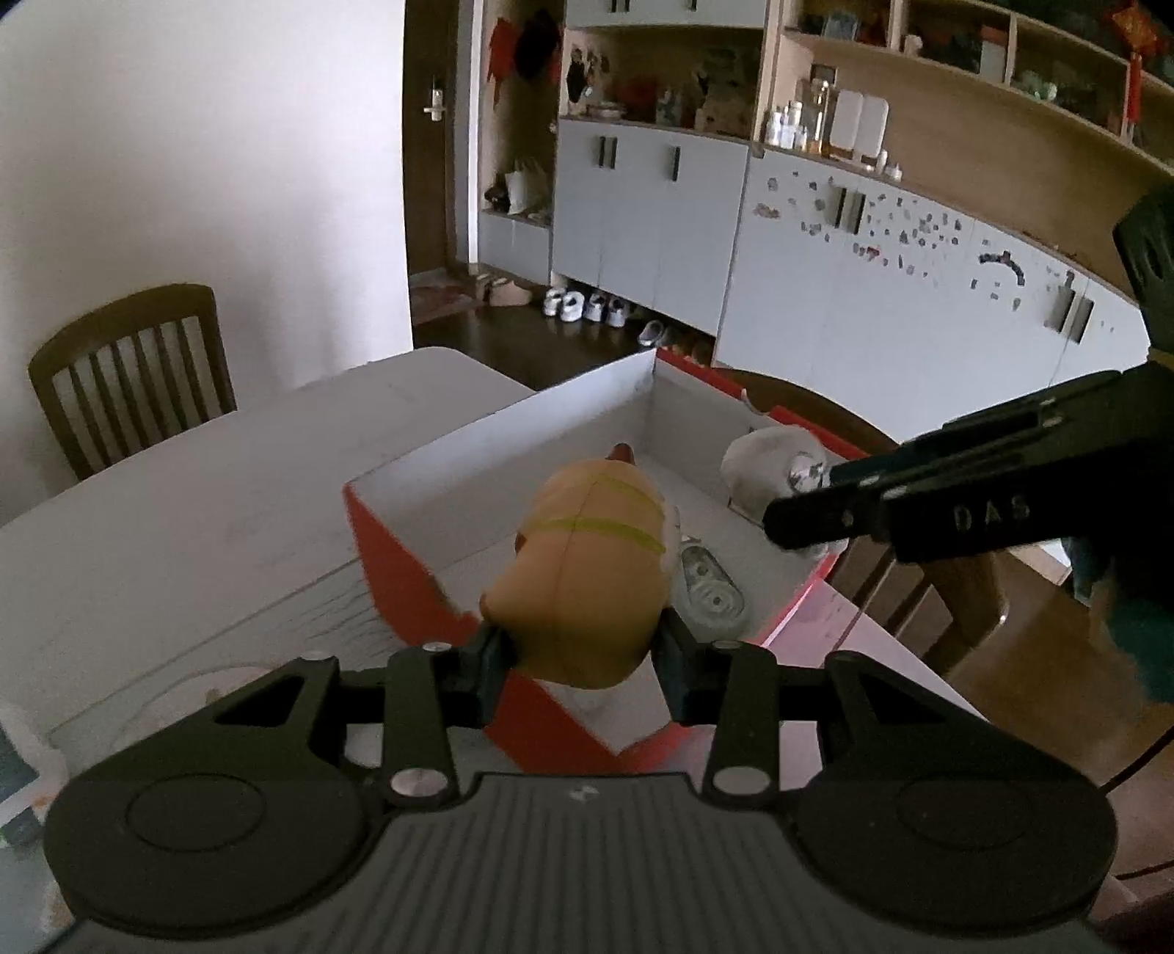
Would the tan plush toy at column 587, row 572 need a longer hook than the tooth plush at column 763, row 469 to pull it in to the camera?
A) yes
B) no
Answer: B)
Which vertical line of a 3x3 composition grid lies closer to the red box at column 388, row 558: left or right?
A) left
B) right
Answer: A)
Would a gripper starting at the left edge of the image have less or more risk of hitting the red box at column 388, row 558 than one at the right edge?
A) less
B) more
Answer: B)
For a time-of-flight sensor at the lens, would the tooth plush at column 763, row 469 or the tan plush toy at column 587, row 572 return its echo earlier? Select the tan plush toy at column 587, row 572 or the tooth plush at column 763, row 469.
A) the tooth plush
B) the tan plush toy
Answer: B)
